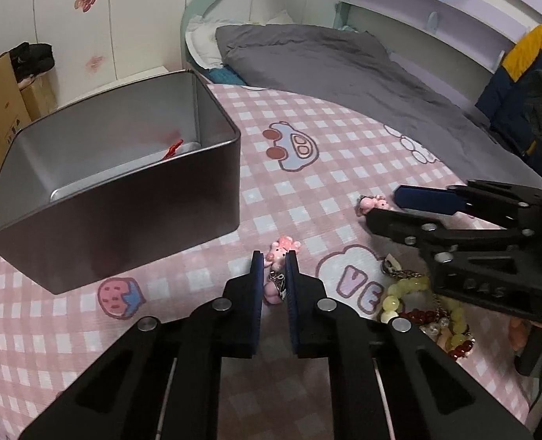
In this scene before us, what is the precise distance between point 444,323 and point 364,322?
0.299ft

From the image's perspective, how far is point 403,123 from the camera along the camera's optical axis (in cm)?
64.9

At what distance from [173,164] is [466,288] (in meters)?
0.131

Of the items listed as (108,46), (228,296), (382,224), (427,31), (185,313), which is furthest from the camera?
(427,31)

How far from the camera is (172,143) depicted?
0.585ft

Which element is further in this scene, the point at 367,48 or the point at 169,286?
the point at 367,48

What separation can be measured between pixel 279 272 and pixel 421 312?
0.308ft

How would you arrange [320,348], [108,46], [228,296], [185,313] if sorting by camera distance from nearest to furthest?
[320,348]
[228,296]
[185,313]
[108,46]

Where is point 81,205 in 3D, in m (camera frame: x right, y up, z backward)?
(-0.074, 0.004, -0.074)

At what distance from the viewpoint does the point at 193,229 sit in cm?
12.4

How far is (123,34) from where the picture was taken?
29.42 inches

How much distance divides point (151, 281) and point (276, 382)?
0.280 ft

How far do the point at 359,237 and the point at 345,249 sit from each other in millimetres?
15

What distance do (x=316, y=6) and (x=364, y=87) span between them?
1.020 meters

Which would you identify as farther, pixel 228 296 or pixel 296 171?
pixel 296 171

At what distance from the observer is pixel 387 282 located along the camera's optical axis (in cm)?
13.7

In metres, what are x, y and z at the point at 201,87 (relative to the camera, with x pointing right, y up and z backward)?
(-0.042, 0.079, -0.126)

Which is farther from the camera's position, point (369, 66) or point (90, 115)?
point (369, 66)

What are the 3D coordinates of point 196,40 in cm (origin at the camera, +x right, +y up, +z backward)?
(-37.4, 86.7, -90.6)

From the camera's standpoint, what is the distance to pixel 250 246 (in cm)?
14.3

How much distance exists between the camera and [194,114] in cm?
16.1

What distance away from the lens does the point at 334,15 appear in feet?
4.144

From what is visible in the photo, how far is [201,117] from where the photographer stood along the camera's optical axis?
5.88 inches
